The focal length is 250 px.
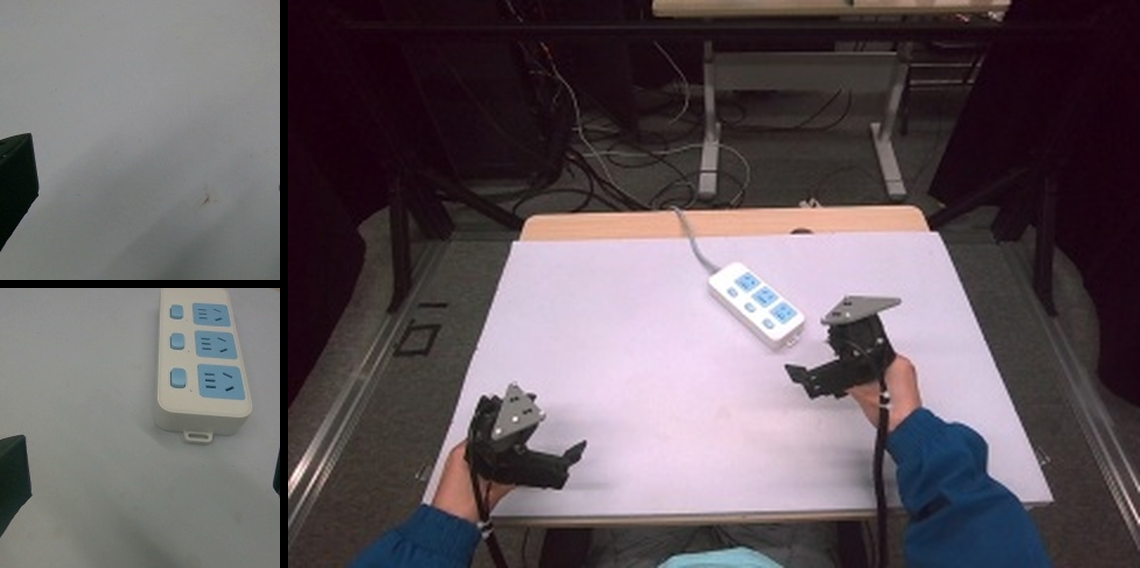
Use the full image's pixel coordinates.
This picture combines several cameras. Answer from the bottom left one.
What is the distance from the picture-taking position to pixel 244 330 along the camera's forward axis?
0.922 feet

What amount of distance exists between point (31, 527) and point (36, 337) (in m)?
0.192

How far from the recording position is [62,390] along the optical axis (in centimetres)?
22.6

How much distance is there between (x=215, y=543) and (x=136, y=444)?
0.087m

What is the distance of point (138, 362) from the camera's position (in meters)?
0.248

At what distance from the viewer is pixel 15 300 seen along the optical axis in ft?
0.970

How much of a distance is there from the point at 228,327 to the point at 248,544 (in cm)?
18.1

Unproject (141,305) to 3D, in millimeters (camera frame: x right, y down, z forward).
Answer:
(2, -143, 297)

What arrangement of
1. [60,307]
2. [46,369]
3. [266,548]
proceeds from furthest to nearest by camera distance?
[60,307] > [46,369] > [266,548]

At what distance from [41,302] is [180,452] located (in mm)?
244

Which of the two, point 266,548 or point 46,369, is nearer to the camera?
point 266,548

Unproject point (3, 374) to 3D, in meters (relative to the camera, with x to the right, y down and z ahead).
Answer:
(-0.128, -0.050, 0.232)

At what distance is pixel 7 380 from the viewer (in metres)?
0.229

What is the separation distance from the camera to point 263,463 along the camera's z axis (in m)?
0.197

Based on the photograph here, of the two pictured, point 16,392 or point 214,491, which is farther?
point 16,392

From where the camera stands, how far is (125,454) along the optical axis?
0.642 ft

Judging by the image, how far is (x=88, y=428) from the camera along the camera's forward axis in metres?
0.206
